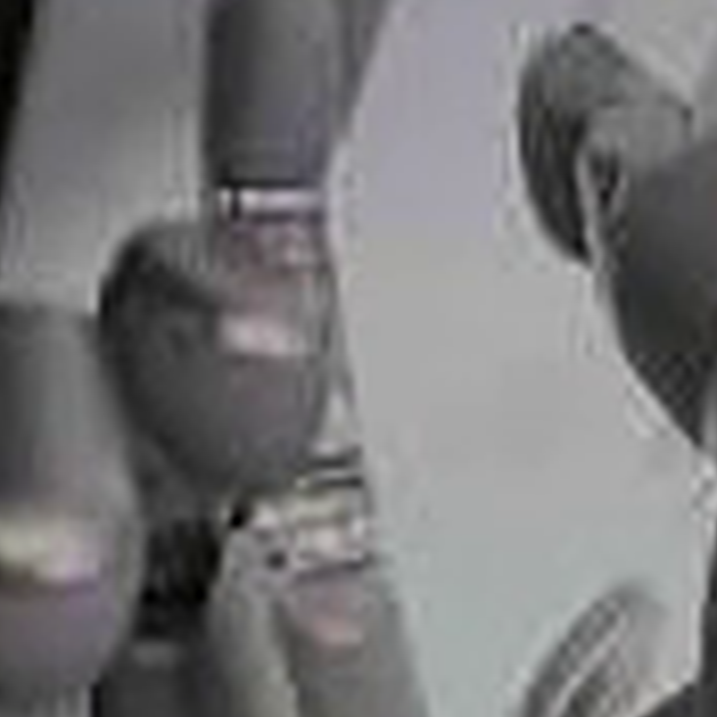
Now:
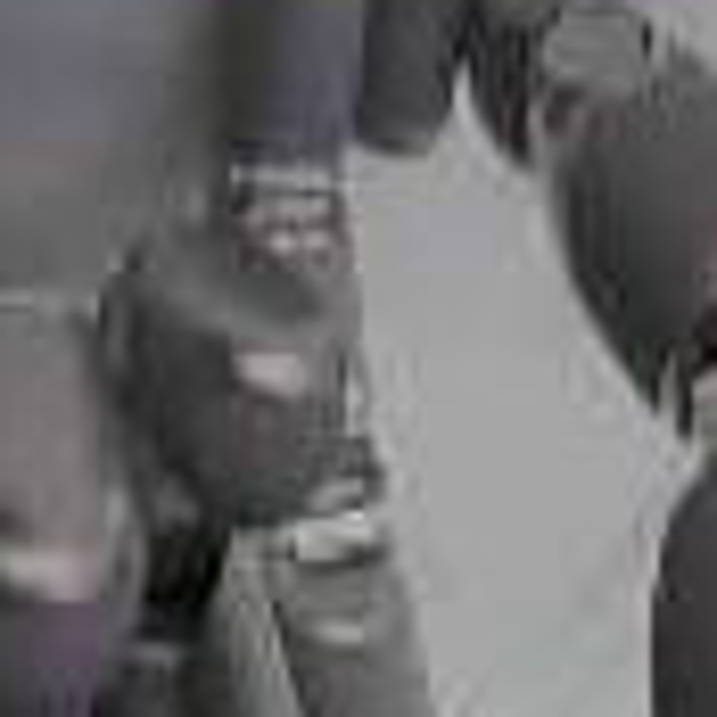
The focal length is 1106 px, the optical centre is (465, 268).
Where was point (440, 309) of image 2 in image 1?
[506, 202]
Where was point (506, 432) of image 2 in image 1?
[570, 304]
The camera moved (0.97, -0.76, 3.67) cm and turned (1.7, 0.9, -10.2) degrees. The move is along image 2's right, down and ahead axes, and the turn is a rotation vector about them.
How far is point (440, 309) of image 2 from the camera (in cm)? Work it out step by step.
In image 1: (506, 202)
Lens distortion: too large to triangulate
Estimated depth ~ 17.5 cm
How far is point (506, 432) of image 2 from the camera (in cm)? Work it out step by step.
In image 1: (570, 304)
Lens distortion: too large to triangulate
Estimated depth ~ 21.1 cm
